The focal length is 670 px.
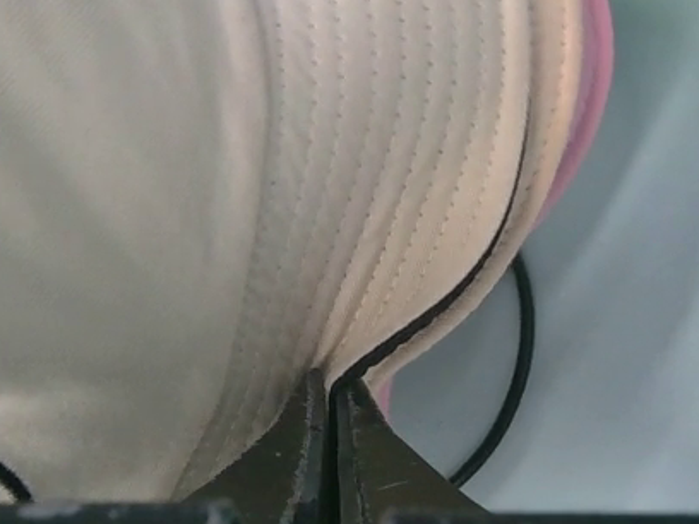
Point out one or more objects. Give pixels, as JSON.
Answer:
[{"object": "pink hat", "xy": [588, 55]}, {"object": "beige hat", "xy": [41, 160]}, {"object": "thin black wire", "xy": [521, 350]}]

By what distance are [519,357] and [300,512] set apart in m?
0.177

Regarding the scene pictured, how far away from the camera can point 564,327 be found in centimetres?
23.7

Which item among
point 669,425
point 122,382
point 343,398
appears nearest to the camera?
point 343,398

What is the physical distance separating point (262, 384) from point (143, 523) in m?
0.122

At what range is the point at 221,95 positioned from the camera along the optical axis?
0.163 meters

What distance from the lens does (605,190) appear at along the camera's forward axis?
243 millimetres

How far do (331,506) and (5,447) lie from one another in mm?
77

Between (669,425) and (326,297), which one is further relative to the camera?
(669,425)

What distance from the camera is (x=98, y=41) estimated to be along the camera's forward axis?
0.507 feet

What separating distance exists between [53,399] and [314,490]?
8.0 centimetres

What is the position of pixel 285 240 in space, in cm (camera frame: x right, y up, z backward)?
(-1.6, 0.5, -16.0)

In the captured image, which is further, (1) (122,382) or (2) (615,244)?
(2) (615,244)

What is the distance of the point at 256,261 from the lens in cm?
16.1

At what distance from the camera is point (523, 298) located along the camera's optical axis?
0.246 metres

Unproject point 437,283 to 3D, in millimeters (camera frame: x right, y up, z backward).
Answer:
(19, -5, -150)

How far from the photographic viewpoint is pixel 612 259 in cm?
23.4

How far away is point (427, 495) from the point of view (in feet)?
0.268
